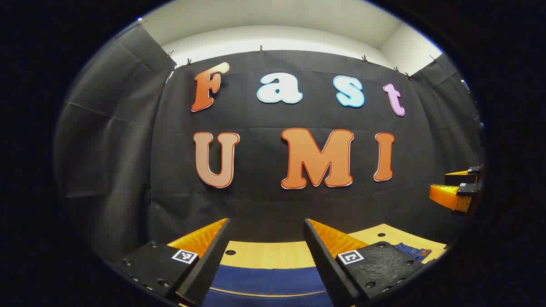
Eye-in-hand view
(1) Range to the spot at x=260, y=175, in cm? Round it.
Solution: 71 cm
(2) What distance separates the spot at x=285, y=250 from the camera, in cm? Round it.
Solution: 64 cm
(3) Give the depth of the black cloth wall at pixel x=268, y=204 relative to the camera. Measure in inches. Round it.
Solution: 28 in
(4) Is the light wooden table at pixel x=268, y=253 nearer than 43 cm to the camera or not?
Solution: no
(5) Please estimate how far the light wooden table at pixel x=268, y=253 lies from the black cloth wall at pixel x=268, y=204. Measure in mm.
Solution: 333 mm
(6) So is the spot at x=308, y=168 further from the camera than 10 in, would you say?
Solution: yes
